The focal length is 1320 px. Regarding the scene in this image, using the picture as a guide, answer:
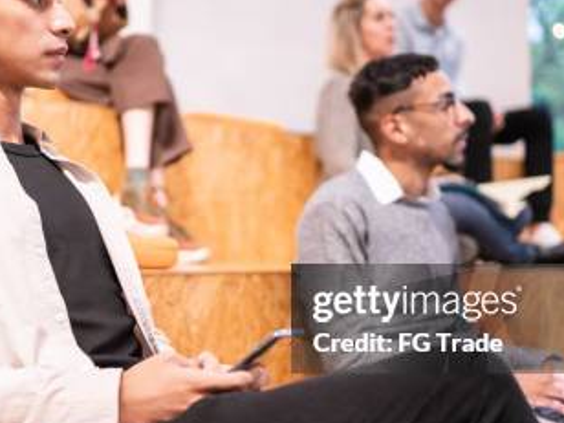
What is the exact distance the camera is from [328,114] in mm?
4487

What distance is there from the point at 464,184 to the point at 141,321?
2461 millimetres

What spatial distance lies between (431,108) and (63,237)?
4.82ft

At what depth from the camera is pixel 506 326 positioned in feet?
7.89

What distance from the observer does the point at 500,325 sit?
2364 millimetres

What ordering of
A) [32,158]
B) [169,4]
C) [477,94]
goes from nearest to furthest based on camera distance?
[32,158] → [169,4] → [477,94]

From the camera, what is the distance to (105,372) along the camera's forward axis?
1.60m

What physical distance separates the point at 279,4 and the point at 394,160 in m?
2.90

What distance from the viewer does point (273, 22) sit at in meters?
5.76

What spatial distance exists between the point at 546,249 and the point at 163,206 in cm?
131

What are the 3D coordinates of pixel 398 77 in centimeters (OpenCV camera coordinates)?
(28, -32, 316)

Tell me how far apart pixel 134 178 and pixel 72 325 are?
6.67 ft

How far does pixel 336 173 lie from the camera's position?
4.44 meters

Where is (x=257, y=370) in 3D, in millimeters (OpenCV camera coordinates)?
(-31, 201, 1662)

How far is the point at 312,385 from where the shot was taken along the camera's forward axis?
158cm

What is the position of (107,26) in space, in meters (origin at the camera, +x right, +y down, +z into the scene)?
(-0.51, -0.54, 3.82)

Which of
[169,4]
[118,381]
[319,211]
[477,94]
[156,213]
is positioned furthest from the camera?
[477,94]

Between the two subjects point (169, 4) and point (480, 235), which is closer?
point (480, 235)

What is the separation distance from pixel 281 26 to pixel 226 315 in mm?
3153

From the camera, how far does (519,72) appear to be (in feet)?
21.6

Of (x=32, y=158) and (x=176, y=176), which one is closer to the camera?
(x=32, y=158)

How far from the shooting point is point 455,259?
9.84ft

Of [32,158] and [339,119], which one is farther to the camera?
[339,119]
